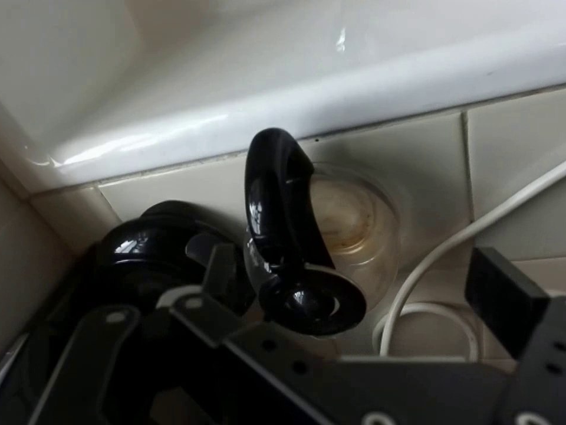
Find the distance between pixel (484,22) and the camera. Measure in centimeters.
About 27.3 centimeters.
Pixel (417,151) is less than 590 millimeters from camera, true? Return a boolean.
True
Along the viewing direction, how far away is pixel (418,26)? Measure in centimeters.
About 28.9 centimeters.
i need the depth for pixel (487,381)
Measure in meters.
About 0.091 meters.
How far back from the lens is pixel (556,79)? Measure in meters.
About 0.270 meters.
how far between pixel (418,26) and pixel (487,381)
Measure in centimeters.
About 25.7 centimeters.
